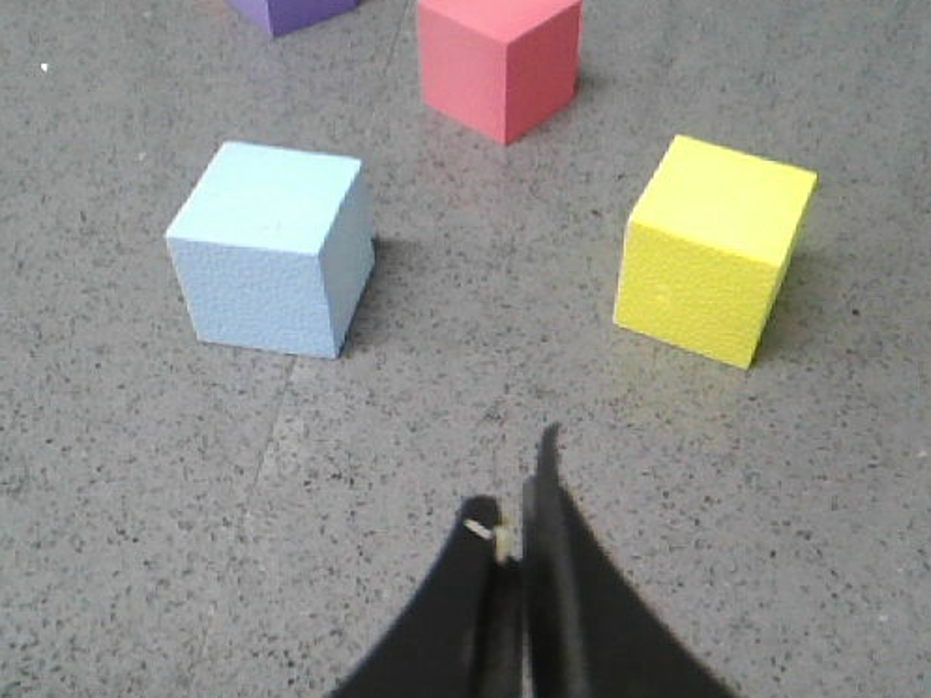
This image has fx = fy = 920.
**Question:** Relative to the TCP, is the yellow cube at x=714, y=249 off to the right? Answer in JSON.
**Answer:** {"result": true}

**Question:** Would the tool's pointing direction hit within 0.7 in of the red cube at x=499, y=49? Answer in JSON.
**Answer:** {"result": false}

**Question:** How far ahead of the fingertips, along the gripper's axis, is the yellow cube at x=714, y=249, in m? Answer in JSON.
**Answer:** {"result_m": 0.234}

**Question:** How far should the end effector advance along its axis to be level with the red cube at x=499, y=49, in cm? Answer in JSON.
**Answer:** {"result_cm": 36.6}

